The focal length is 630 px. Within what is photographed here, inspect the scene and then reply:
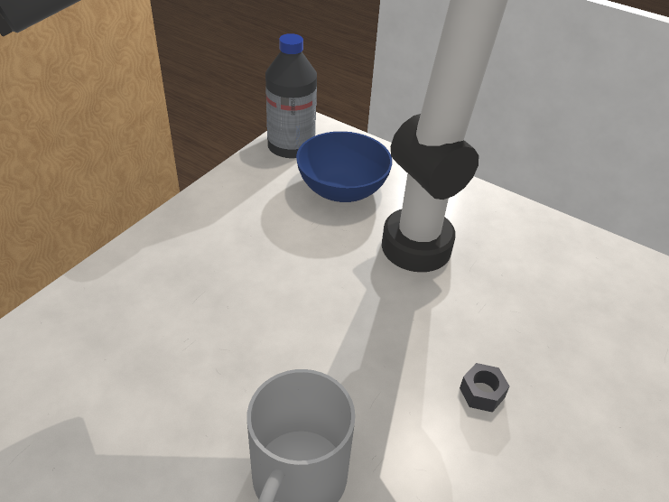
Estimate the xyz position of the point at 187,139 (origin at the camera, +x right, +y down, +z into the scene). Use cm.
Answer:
(-48.6, -36.8, 208.7)

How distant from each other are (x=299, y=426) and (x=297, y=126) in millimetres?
427

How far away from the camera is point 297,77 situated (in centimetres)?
80.2

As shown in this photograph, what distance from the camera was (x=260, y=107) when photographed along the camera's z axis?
7.378ft

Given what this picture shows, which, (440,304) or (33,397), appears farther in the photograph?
(440,304)

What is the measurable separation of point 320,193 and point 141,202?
593 mm

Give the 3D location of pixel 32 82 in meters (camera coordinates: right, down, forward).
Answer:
(-0.446, -0.249, 0.936)

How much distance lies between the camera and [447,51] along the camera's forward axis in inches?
22.56

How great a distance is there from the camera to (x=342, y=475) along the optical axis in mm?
503

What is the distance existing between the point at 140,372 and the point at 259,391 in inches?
6.97

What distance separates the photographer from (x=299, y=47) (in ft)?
2.591

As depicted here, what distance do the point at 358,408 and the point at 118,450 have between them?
0.217 meters

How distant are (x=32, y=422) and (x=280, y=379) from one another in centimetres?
24.1

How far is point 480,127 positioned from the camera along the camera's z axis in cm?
110.3

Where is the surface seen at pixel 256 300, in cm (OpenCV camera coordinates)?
(-8.5, 5.4, 68.9)

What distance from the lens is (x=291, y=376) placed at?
0.511 m

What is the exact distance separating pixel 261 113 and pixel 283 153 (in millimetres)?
1405

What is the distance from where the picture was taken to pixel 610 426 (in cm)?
59.6

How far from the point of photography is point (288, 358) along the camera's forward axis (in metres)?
0.635
